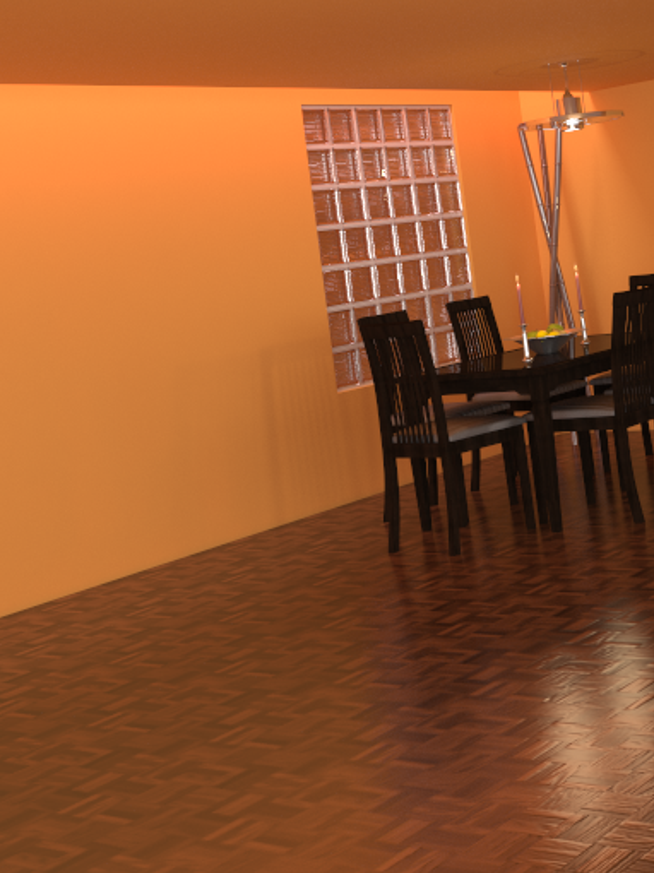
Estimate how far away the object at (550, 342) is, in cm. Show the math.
Edges: (521, 345), (586, 342)
Actual span ≈ 25.2 cm
Span in pixels = √((586 − 521)² + (345 − 342)²) = 65 px
Focal length ≈ 1520 px
Depth = focal length × actual span ÷ span in pixels = 1520 × 25.2 ÷ 65 = 589.3 cm
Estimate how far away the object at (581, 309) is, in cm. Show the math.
Edges: (576, 264), (585, 343)
Actual span ≈ 32.1 cm
Span in pixels = √((585 − 576)² + (343 − 264)²) = 80 px
Depth = focal length × actual span ÷ span in pixels = 1520 × 32.1 ÷ 80 = 609.9 cm
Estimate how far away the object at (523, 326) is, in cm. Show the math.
Edges: (515, 274), (529, 364)
Actual span ≈ 33.6 cm
Span in pixels = √((529 − 515)² + (364 − 274)²) = 91 px
Depth = focal length × actual span ÷ span in pixels = 1520 × 33.6 ÷ 91 = 561.2 cm
